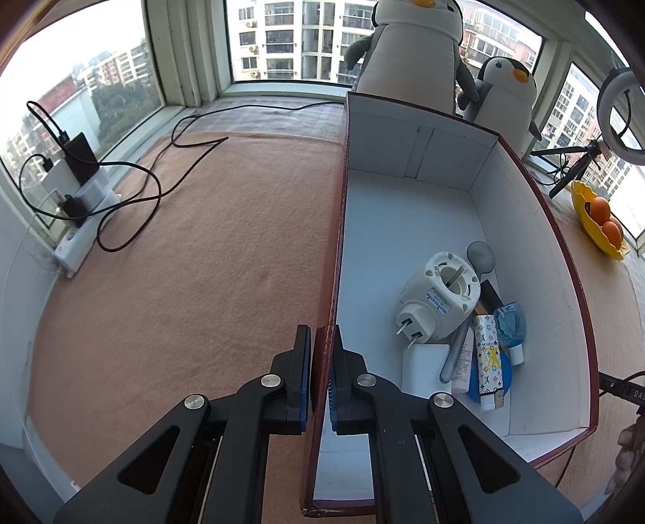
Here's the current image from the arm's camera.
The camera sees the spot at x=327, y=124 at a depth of 35.6 centimetres.
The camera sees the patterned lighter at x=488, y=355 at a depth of 15.4 centimetres.
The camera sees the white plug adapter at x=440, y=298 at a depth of 15.3 centimetres.
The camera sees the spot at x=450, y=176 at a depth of 27.4 centimetres.
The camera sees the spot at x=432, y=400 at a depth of 6.6 centimetres.
